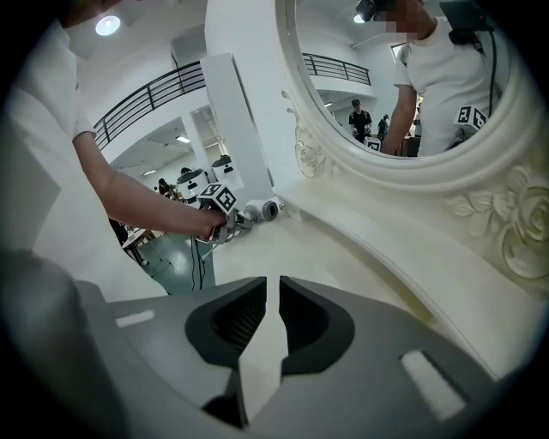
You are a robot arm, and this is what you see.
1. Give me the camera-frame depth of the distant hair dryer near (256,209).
47 cm
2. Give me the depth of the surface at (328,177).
36 cm
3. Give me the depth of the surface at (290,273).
28 cm
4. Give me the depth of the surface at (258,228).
47 cm
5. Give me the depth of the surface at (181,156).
376 cm
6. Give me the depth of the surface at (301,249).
33 cm
